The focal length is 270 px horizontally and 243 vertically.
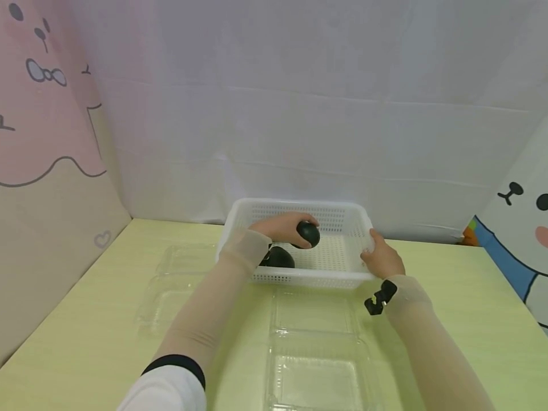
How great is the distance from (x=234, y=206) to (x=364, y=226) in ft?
1.064

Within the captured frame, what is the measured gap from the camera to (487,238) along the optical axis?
0.704 meters

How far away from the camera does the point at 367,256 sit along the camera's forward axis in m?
0.558

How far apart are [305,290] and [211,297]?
26.0 cm

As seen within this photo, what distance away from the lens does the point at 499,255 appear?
66.9cm

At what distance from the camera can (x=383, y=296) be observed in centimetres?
46.9

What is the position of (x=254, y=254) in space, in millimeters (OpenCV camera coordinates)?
(-34, 92, 456)

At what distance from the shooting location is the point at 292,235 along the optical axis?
506 mm

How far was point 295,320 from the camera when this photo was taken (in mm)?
548

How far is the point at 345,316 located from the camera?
1.826ft

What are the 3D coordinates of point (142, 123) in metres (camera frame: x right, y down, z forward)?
(-0.315, -0.219, 0.652)

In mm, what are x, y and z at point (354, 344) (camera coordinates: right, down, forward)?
(150, 289, 513)

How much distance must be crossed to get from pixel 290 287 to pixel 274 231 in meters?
0.200

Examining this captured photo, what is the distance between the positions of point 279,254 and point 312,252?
112 millimetres

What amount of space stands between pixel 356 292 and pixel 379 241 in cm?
13.8

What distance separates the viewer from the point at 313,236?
1.863 feet

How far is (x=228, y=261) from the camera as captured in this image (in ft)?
1.442
